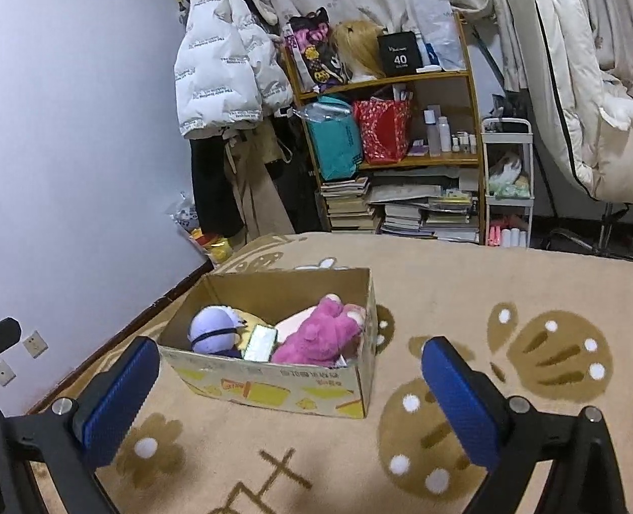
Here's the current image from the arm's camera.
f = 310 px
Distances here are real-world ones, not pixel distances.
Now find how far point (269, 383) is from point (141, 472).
215 mm
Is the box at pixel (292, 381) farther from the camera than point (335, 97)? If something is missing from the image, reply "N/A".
Nope
